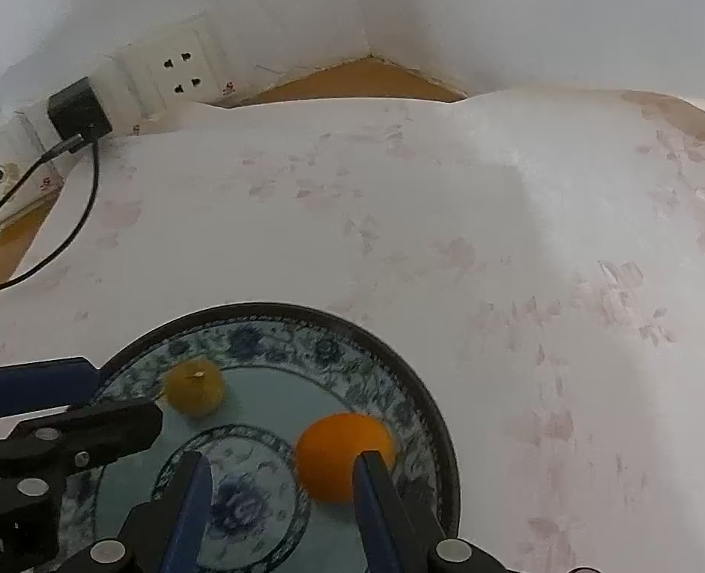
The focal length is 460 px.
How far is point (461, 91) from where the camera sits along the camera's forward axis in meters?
0.365

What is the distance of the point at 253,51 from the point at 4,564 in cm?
42.9

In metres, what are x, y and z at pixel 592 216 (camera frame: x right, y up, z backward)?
(0.143, 0.045, -0.245)

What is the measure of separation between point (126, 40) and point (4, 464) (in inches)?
14.29

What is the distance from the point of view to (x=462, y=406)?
7.24 inches

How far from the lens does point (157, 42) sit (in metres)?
0.332

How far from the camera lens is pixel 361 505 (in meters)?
0.099

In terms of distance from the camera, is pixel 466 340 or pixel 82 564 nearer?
pixel 82 564

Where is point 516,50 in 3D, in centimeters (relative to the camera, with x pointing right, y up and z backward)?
(12.1, 16.9, -28.4)

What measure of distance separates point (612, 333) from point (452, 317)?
8.1 centimetres

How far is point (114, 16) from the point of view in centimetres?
29.9

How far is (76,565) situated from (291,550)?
10.4 cm

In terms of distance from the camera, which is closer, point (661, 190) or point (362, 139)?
point (661, 190)

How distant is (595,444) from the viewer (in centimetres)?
16.4

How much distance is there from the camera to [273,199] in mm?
285

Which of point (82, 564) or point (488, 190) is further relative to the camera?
point (488, 190)

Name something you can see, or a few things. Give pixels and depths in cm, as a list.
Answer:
- blue-and-white patterned plate (283, 311): 20.4 cm
- small yellow fruit (192, 391): 17.6 cm

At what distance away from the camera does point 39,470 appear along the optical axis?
0.285ft
